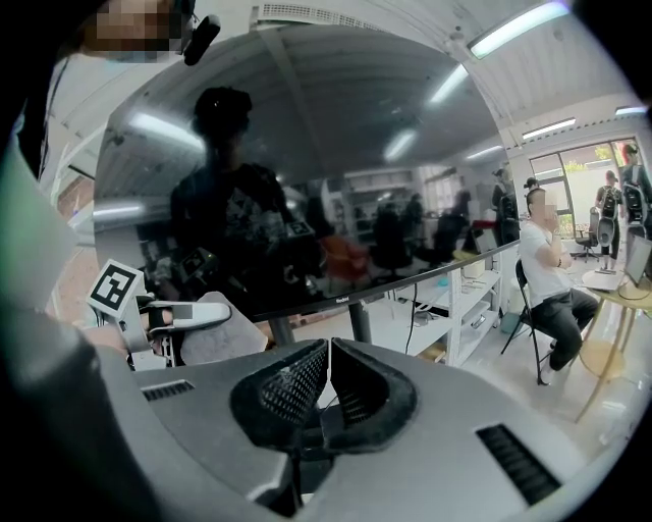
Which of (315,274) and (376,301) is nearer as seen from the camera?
(315,274)

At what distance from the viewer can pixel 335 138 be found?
198mm

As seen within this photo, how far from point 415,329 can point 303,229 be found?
2.653 ft

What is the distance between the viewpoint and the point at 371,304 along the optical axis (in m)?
1.204

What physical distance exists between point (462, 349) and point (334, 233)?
1.320m

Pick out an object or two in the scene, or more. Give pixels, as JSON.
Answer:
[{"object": "shelf", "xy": [479, 305]}]

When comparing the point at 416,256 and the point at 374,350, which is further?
the point at 416,256

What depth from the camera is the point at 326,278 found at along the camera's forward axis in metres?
0.232

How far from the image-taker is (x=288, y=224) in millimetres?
213

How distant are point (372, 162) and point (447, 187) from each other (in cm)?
15.8

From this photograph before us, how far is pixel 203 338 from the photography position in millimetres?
150

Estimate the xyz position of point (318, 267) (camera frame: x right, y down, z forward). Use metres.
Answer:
(-0.017, 0.003, 0.228)

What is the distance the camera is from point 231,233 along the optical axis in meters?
0.204

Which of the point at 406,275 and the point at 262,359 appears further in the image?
the point at 406,275

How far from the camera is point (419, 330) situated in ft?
2.318

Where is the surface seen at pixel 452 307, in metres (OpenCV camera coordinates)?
(0.670, 0.228, 0.687)

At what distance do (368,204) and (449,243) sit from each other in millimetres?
178

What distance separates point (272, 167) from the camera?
195 mm
